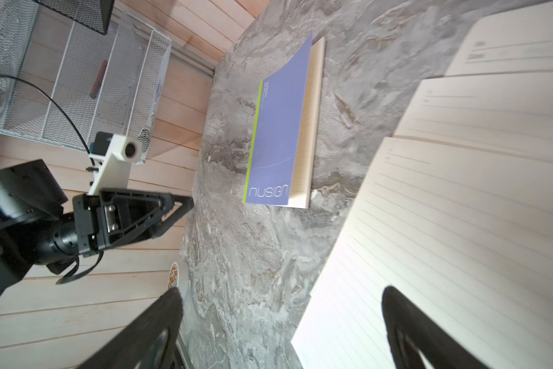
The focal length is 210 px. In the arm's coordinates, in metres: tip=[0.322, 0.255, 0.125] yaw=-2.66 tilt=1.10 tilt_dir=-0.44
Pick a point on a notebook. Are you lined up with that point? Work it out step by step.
Notebook: pixel (287, 106)
Where the gripper would land if it went straight down: (393, 283)
Error right in the picture ≈ -0.119 m
Error up in the picture ≈ 0.219 m
Picture right, in the arm's axes = (cos(yaw), sin(yaw)) = (cos(-2.66), sin(-2.66)) = (-0.886, -0.463)
Picture up, in the arm's axes = (-sin(yaw), cos(yaw)) = (0.463, -0.886)
Move = error right · picture right + error up · picture up = -0.119 · (-0.886, -0.463) + 0.219 · (0.463, -0.886) = (0.207, -0.139) m
New position = tip + move = (0.322, 0.255) + (0.207, -0.139) = (0.529, 0.116) m
Length of the move = √(0.207² + (-0.139)²) = 0.249 m
Lined up (within 0.02 m)? 0.249 ≥ 0.02, so no
